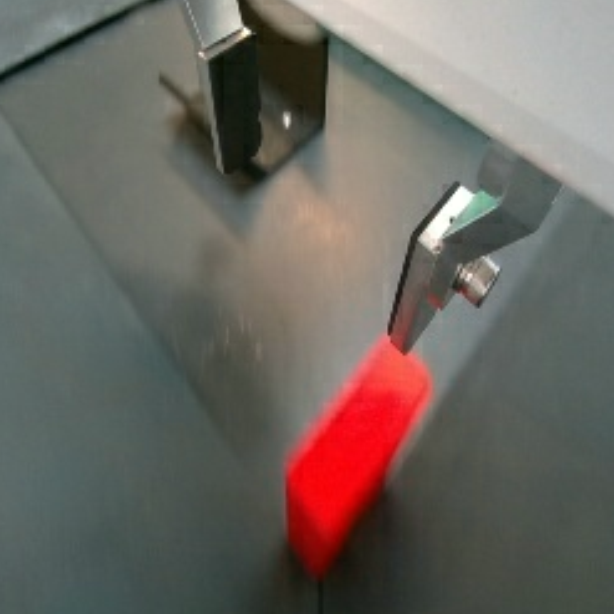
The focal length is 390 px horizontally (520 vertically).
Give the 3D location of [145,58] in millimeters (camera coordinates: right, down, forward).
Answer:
(-186, -214, 435)

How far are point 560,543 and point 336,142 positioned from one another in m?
0.302

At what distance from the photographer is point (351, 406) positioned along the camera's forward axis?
15.4 centimetres

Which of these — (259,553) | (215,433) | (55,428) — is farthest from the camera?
(215,433)

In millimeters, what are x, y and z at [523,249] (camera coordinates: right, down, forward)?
(179, -36, 324)

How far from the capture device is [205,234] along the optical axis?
12.78 inches

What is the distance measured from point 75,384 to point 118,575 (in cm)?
8.6

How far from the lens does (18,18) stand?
0.418 meters

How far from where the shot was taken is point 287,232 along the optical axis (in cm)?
32.8

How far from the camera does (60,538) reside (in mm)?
149

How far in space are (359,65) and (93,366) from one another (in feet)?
1.195

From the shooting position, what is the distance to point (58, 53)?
439mm

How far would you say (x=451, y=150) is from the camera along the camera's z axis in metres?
0.376

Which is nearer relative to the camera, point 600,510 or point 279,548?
point 600,510

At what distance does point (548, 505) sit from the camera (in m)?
0.168

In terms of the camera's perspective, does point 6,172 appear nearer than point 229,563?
No

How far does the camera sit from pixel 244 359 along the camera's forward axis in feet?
0.907

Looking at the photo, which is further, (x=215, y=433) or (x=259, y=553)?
(x=215, y=433)

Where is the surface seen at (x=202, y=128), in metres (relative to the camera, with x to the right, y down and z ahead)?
(-0.105, -0.135, 0.384)

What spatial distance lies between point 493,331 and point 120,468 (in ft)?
0.809

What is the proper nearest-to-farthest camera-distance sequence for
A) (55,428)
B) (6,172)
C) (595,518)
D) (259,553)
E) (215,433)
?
(595,518), (55,428), (259,553), (215,433), (6,172)

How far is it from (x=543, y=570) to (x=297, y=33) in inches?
13.52
